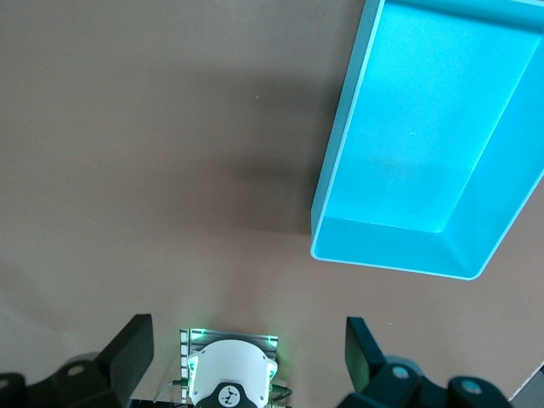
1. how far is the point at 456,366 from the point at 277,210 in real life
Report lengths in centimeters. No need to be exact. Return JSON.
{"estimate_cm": 56}
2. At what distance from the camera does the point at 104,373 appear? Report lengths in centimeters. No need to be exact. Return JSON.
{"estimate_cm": 11}
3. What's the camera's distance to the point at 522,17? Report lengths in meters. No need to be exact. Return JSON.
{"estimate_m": 0.35}
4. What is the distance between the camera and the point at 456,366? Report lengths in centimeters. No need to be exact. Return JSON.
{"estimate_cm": 71}
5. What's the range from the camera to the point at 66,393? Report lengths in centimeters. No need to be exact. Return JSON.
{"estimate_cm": 10}
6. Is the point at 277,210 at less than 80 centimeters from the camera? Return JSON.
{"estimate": true}
